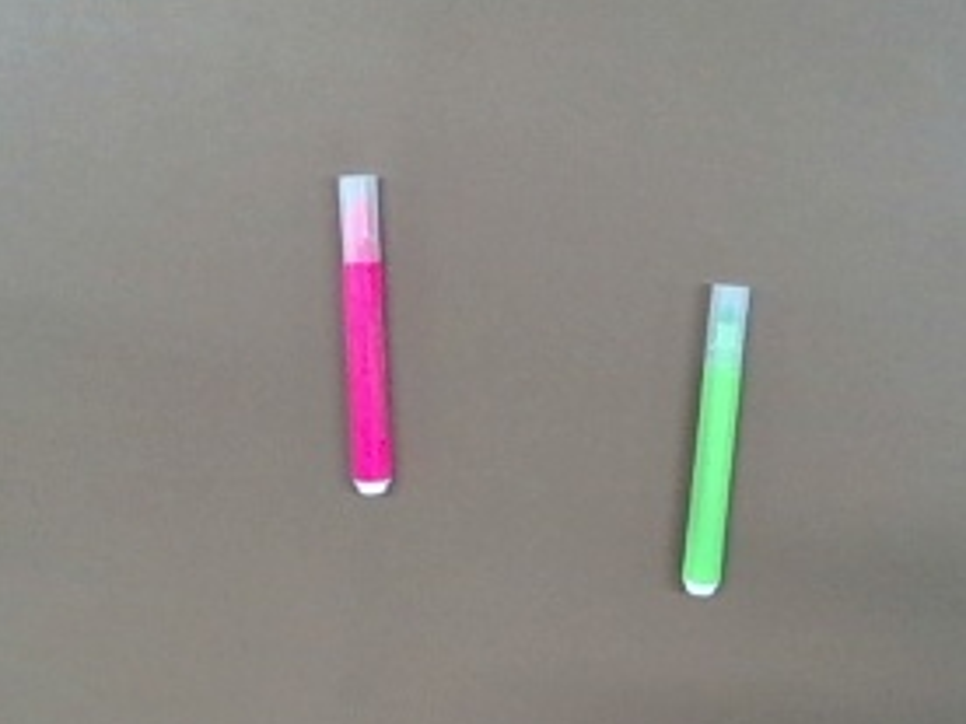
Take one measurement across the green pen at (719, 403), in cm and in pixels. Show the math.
Actual size ≈ 13.2 cm
Edge pixels: (700, 596), (731, 283)
Size in pixels = √((731 - 700)² + (596 - 283)²) = 315 px
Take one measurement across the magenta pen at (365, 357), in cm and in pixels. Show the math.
Actual size ≈ 13.1 cm
Edge pixels: (356, 175), (373, 493)
Size in pixels = √((373 - 356)² + (493 - 175)²) = 318 px
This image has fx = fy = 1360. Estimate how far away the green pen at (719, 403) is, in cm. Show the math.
Depth = focal length · actual size / size in pixels = 1360 · 13.2 / 315 = 57.0 cm
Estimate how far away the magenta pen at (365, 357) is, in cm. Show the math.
Depth = focal length · actual size / size in pixels = 1360 · 13.1 / 318 = 56.0 cm
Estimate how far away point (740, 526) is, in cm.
57.7
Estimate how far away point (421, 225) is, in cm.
55.6
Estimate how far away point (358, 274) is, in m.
0.552
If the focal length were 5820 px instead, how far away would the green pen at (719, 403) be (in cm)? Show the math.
Depth = focal length · actual size / size in pixels = 5820 · 13.2 / 315 = 243.9 cm
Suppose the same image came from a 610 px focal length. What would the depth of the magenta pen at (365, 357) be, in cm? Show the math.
Depth = focal length · actual size / size in pixels = 610 · 13.1 / 318 = 25.1 cm
